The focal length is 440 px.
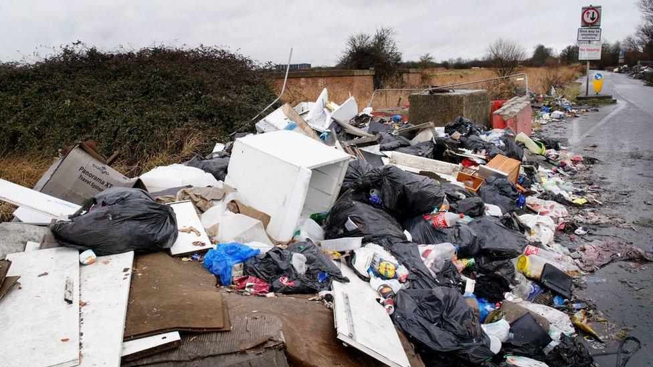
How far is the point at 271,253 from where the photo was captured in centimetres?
320

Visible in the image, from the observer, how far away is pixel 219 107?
7441 mm

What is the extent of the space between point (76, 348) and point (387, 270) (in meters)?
2.16

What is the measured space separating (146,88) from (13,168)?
8.36 feet

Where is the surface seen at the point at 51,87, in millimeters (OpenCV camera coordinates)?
(-4615, -1615, 7293)

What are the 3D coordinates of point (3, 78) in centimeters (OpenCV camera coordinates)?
(-545, -177, 733)

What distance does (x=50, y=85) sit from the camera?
7.33 m

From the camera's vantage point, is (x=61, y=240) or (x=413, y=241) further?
(x=413, y=241)

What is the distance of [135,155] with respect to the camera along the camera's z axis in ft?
21.2

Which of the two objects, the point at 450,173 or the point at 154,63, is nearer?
the point at 450,173

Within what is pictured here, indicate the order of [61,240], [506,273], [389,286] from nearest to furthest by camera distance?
[61,240], [389,286], [506,273]

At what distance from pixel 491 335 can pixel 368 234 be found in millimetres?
1277

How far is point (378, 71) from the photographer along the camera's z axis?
16.8 metres

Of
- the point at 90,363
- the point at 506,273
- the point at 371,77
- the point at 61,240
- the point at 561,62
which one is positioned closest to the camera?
the point at 90,363

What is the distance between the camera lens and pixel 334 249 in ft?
12.1

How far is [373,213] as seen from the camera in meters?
4.05

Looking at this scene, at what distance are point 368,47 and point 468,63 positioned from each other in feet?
94.6

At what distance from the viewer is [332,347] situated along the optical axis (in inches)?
96.6

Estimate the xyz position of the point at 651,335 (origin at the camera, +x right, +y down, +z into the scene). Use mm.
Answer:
(2346, 1097, 3143)

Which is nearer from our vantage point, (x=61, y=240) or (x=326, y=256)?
(x=61, y=240)

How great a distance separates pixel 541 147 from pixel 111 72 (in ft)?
26.4

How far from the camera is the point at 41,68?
303 inches

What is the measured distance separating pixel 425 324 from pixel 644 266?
2.73m
